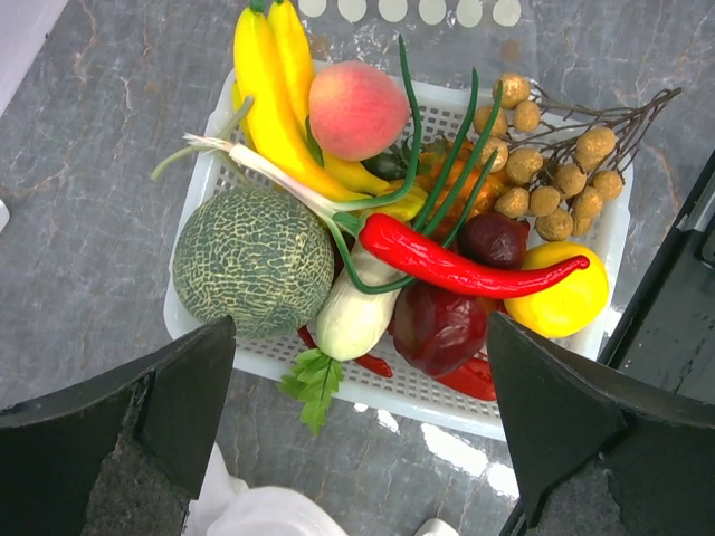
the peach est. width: 7.3 centimetres
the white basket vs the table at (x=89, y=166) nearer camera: The white basket
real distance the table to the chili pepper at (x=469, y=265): 43.8 centimetres
